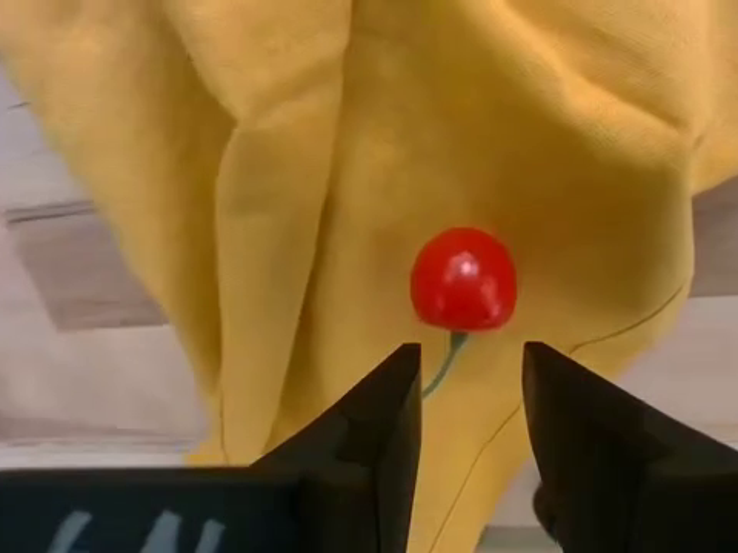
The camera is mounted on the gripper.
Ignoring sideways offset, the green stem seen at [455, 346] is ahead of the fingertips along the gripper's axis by 2.3 centimetres.
